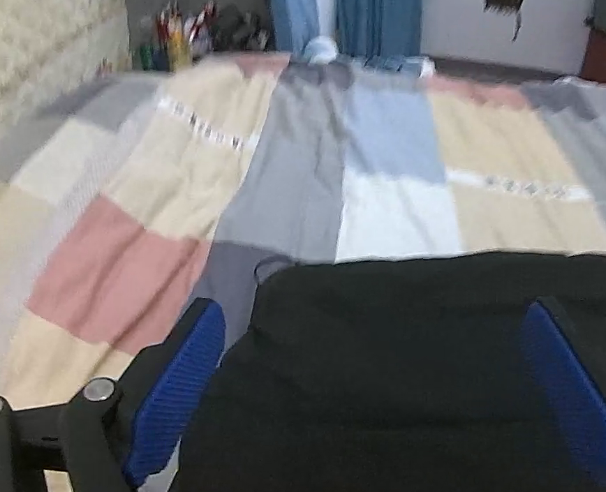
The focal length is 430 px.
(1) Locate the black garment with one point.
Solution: (448,354)
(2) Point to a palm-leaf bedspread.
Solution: palm-leaf bedspread not found
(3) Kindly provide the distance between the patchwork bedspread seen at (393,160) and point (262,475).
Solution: 0.506 m
